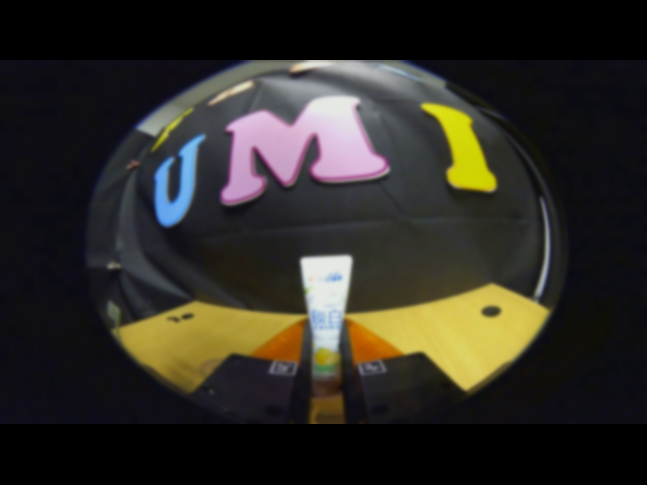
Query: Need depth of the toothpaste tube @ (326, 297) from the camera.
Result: 12.3 centimeters
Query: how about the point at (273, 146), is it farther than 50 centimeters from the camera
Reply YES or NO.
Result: NO
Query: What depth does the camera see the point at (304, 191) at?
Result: 29.6 centimeters
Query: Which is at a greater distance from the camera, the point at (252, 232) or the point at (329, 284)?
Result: the point at (252, 232)
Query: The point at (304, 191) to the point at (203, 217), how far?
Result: 28.3 centimeters
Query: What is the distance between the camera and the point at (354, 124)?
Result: 25.0 centimeters
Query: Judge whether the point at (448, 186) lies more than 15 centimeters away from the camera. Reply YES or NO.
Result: YES
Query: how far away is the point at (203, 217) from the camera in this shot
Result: 33.5 centimeters
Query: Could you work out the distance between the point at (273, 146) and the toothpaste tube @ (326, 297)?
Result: 34.1 centimeters
